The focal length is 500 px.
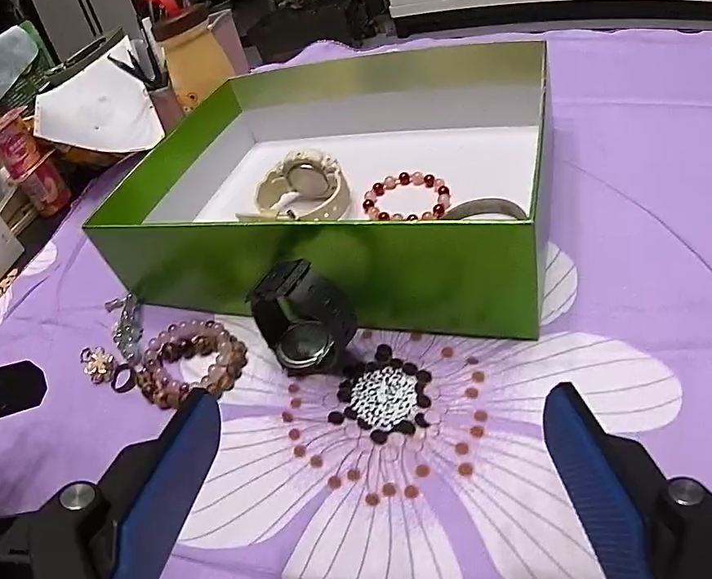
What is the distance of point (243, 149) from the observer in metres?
0.446

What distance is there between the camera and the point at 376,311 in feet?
0.834

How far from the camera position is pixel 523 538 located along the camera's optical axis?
0.563ft

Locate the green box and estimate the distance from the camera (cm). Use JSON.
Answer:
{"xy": [314, 251], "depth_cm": 23.4}

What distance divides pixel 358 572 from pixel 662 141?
0.341 meters

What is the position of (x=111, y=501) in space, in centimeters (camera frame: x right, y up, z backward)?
(-4.4, -3.9, -7.8)

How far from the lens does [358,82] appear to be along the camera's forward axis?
1.239 ft

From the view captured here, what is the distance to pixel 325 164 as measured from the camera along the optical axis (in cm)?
33.3

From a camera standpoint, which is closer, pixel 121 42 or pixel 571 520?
pixel 571 520

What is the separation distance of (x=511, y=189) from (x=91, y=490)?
0.975 feet

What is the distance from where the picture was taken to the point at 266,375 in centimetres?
26.7

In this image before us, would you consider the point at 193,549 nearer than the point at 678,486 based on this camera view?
No

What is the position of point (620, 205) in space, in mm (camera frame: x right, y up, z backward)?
(164, 51, -278)

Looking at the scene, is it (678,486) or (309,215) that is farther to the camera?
(309,215)

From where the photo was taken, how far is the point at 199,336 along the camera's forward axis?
28.9 centimetres

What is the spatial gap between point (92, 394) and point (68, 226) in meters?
0.261

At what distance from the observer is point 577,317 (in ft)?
0.769

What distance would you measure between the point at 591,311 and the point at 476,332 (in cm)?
6.1

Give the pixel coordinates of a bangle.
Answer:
(485, 211)
